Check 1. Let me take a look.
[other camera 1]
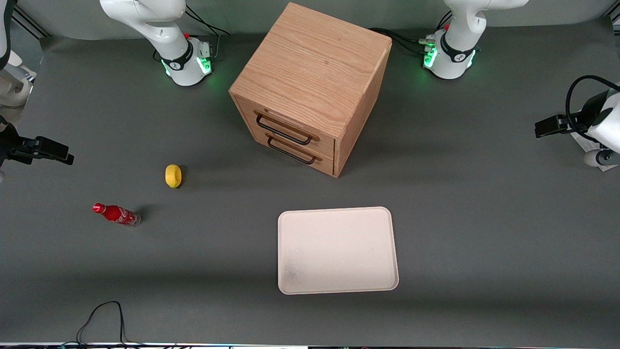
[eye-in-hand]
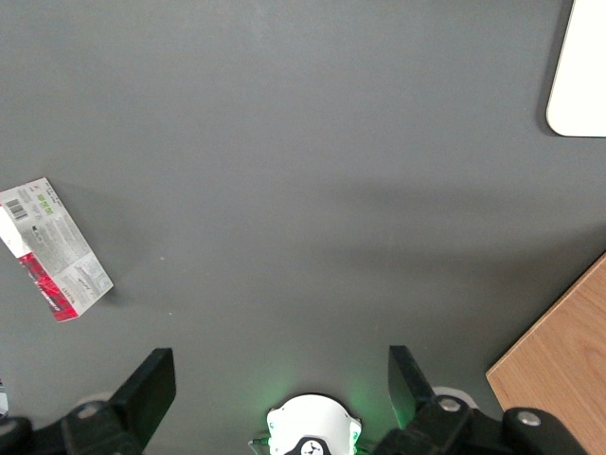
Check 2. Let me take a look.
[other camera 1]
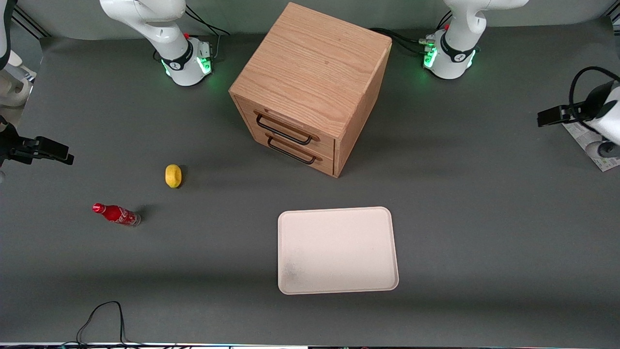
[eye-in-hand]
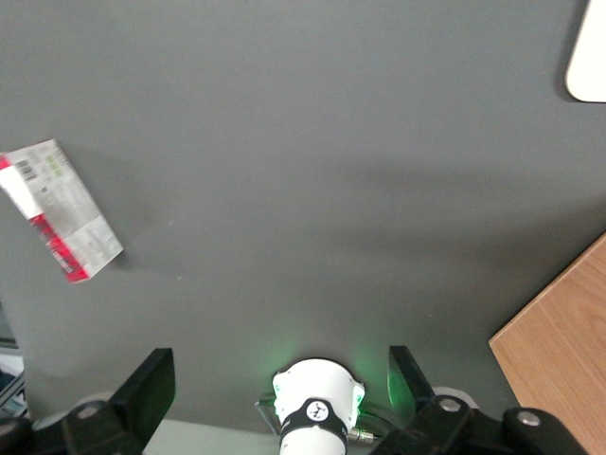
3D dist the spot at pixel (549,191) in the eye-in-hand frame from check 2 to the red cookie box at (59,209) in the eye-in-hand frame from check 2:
74.1 centimeters
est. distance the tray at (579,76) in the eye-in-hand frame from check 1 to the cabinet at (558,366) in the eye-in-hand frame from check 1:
39.5 centimeters
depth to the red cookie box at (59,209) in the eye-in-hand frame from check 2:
56.1 centimeters
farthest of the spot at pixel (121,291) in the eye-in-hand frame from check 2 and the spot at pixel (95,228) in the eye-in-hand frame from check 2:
The spot at pixel (121,291) in the eye-in-hand frame from check 2
